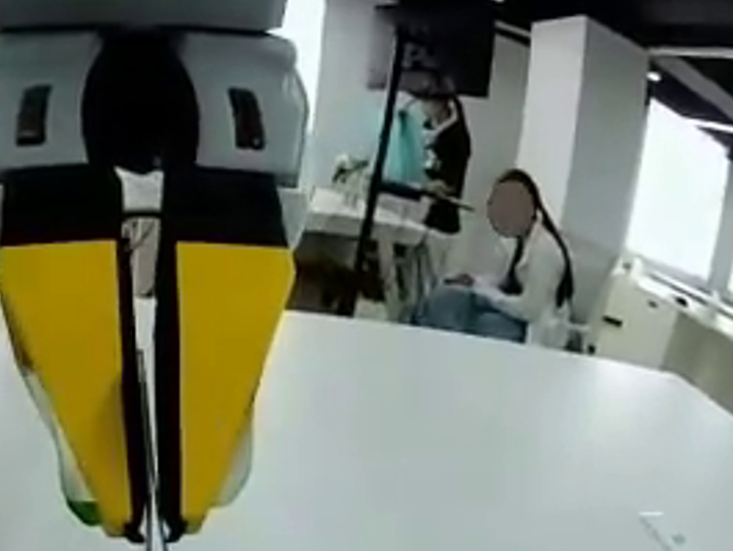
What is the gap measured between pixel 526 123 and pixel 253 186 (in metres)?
4.766

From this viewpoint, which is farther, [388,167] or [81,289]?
[388,167]

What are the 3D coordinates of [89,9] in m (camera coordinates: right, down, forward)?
(-0.062, -0.072, 0.128)

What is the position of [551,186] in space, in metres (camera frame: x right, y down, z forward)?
(1.404, -0.713, 4.229)

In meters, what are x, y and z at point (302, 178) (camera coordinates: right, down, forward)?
(-0.012, -0.020, 0.122)

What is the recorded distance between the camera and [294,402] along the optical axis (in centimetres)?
49.5

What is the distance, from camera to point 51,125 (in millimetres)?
107

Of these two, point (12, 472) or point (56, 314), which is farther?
point (12, 472)

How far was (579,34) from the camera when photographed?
12.901 feet

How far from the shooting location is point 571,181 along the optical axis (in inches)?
161.70

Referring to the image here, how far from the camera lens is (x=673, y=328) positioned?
285.8cm

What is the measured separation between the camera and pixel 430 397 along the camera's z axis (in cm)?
58.6

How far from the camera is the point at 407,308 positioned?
242.9 cm

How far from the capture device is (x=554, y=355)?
2.976 feet

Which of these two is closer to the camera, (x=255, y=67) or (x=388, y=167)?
(x=255, y=67)

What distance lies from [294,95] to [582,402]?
0.674 meters

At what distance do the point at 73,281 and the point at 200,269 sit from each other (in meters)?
0.021

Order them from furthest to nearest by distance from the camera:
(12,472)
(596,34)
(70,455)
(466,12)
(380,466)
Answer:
(596,34), (466,12), (380,466), (12,472), (70,455)

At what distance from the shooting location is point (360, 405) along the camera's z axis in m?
0.523

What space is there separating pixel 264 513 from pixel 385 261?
2.115m

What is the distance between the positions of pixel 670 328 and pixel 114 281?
3265mm

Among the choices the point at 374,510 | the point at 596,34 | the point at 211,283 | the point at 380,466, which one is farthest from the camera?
the point at 596,34

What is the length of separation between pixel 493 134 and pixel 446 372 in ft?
14.019
